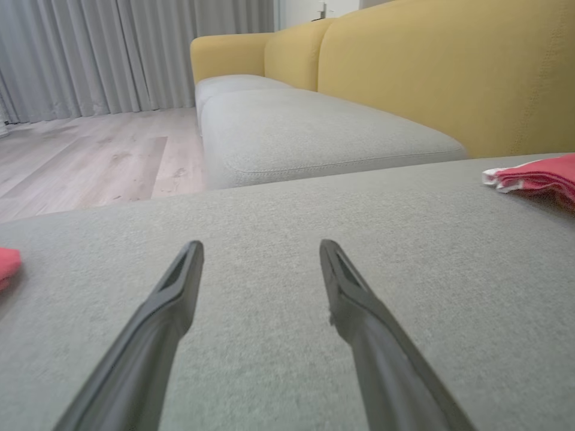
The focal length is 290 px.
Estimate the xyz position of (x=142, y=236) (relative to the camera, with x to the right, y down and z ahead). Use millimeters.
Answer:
(-137, 19, 264)

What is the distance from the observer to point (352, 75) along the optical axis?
3.989 ft

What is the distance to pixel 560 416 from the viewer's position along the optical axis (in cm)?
13.4

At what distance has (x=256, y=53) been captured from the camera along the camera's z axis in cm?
253.3

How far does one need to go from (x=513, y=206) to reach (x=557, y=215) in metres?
0.036

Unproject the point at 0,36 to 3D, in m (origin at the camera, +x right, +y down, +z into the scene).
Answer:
(-2.846, -1.797, 2.574)

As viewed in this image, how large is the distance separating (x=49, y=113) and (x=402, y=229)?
4.026 meters

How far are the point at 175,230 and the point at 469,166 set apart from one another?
40.0 cm

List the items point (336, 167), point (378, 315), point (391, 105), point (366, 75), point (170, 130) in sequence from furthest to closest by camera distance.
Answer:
point (170, 130)
point (366, 75)
point (391, 105)
point (336, 167)
point (378, 315)

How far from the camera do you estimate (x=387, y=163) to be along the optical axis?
0.607m

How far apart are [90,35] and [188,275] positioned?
12.705 ft

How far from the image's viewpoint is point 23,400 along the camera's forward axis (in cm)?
12.9

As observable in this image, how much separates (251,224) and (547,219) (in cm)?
27.0

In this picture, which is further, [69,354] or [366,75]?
[366,75]

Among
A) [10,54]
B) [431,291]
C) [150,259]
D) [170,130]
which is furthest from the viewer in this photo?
[10,54]

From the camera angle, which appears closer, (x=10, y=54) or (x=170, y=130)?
(x=170, y=130)

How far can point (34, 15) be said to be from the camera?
2.603 m

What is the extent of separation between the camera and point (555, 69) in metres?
0.572

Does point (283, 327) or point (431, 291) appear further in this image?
point (431, 291)

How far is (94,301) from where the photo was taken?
7.40 inches

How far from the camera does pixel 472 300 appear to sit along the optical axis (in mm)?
191

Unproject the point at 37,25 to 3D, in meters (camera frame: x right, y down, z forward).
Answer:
(-2.479, -1.908, 2.642)

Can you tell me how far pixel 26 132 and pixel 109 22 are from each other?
4.573 feet
